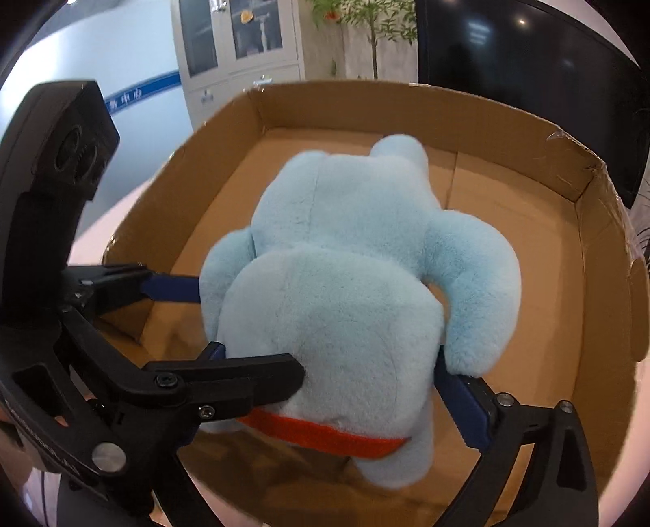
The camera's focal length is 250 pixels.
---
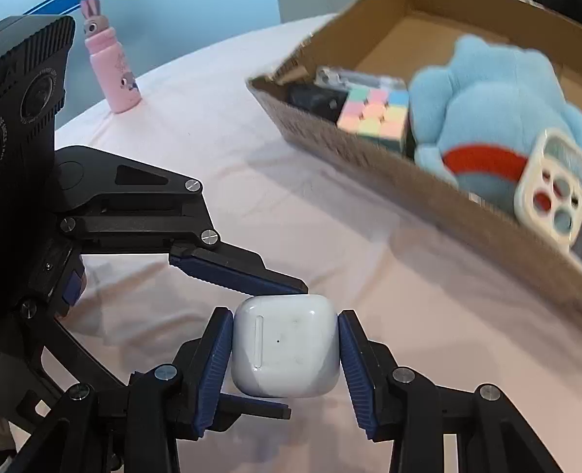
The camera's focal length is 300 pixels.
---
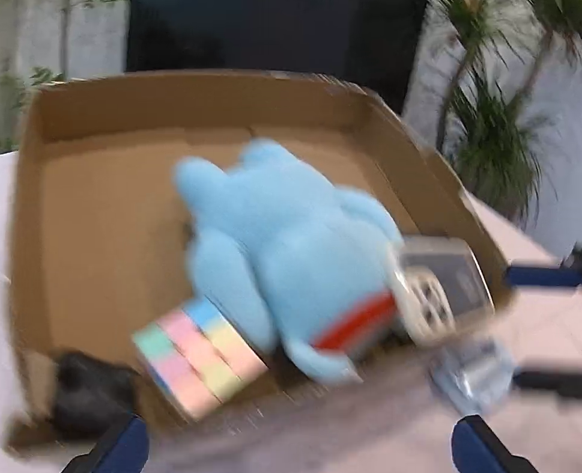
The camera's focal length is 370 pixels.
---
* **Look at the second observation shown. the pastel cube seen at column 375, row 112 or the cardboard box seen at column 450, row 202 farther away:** the pastel cube
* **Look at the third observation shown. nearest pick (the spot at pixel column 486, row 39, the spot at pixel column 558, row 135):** the spot at pixel column 486, row 39
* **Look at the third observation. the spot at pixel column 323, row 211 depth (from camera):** 27.2 centimeters
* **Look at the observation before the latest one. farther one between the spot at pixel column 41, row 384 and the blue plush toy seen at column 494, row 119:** the blue plush toy seen at column 494, row 119
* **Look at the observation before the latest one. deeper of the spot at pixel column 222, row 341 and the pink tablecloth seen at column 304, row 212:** the pink tablecloth seen at column 304, row 212
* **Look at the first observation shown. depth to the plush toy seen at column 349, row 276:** 9.3 centimeters
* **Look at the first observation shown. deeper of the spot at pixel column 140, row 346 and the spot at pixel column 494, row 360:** the spot at pixel column 140, row 346
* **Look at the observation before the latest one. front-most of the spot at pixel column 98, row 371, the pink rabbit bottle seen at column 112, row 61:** the spot at pixel column 98, row 371
